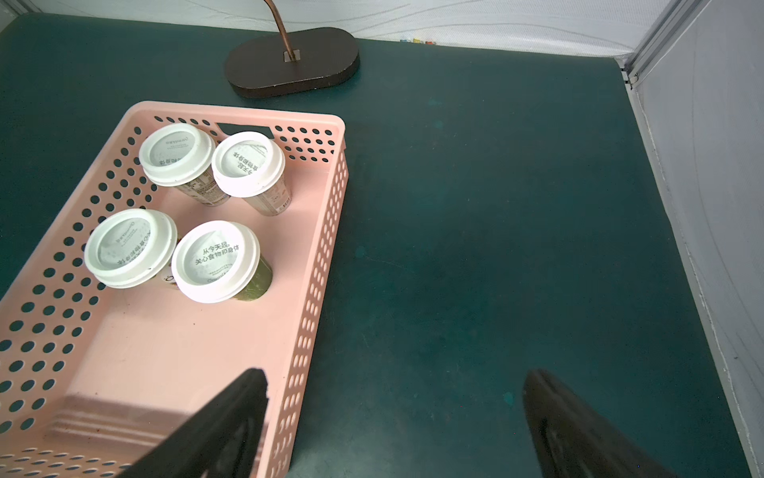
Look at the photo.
Counting pixel columns from the left edge, does the yogurt lid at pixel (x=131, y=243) come before the middle column?
=> Yes
Compared with the right side of the image, does the left side show less or more of the yogurt lid?
=> More
Compared with the right side of the image, does the left side show less or more of the pink basket at pixel (x=115, y=362)?
=> More
Reading the image line by line, starting at the top like a page of text, which of the yogurt lid or the white-lidded yogurt cup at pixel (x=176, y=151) comes later?
=> The yogurt lid
